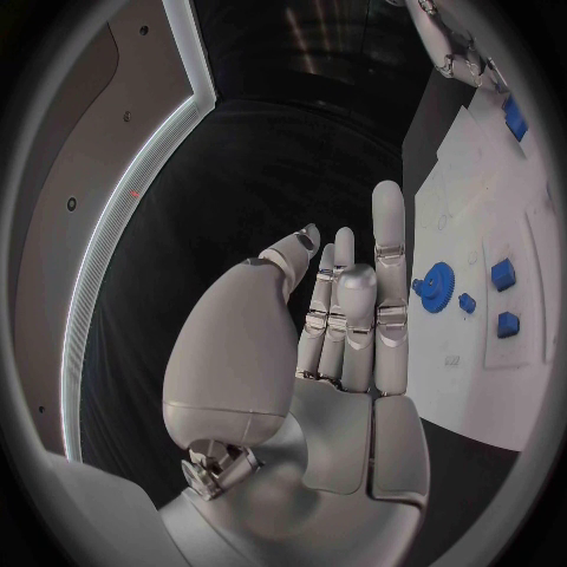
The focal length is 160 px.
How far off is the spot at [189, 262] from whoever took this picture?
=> About 683 millimeters.
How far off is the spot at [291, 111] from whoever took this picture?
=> About 895 millimeters.
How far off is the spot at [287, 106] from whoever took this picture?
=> About 920 millimeters.
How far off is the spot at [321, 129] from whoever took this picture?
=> About 808 millimeters.
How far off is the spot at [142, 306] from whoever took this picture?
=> About 672 millimeters.
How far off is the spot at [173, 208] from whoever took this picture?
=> About 809 millimeters.
